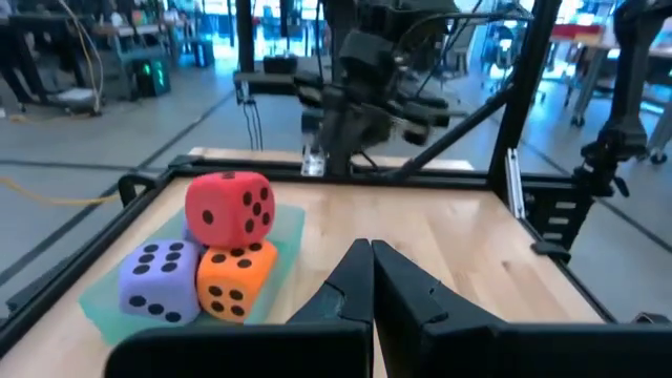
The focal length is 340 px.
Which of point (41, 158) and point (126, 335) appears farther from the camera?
point (41, 158)

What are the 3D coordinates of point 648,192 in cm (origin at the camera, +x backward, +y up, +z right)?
(-277.7, -0.4, 255.7)

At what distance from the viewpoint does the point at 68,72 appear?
12.610 ft

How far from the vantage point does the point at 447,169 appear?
826 millimetres

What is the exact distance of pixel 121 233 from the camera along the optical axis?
1.793 ft

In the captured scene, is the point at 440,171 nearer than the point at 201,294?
No

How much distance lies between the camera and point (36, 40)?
3.552 metres

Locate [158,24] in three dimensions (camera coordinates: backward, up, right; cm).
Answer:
(-438.0, 218.1, -235.2)

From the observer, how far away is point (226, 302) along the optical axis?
0.387 m

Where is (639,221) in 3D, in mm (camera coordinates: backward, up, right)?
(-2379, -204, 2132)

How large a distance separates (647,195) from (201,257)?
3548mm

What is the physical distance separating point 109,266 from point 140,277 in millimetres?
171

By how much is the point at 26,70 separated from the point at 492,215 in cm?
456.0

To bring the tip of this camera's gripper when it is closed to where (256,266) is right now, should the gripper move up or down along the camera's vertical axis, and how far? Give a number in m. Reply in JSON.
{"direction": "down", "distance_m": 0.065}

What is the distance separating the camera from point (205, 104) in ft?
13.623

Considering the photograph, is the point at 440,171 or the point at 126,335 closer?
the point at 126,335

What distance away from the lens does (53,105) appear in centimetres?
361.0

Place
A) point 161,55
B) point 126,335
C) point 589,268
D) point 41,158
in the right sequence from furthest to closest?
point 161,55, point 41,158, point 589,268, point 126,335

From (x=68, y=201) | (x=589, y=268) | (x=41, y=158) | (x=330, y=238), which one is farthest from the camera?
(x=41, y=158)

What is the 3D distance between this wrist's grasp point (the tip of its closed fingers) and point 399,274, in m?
0.030

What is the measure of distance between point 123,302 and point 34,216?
2.243m

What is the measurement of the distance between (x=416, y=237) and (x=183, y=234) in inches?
14.62

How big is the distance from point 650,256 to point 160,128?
4.004 m

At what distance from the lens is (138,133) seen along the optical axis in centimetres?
320.5

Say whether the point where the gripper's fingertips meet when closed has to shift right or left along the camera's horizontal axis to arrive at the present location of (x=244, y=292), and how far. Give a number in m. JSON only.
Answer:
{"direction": "left", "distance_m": 0.115}

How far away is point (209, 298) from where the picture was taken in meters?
0.388

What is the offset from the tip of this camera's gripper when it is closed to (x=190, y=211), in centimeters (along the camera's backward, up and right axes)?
(-28.2, -0.3, -18.1)
